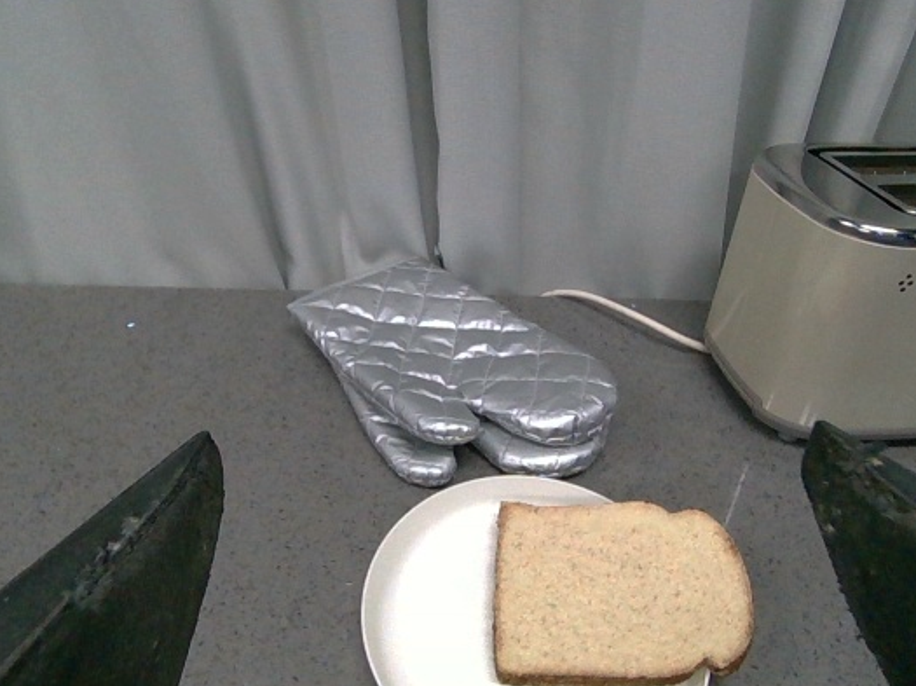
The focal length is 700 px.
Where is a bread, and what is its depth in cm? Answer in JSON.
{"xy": [616, 594], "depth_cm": 38.8}
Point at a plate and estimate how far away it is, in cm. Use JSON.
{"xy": [430, 580], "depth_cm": 41.3}
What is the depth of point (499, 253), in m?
0.654
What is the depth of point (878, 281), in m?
0.431
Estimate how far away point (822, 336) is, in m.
0.464
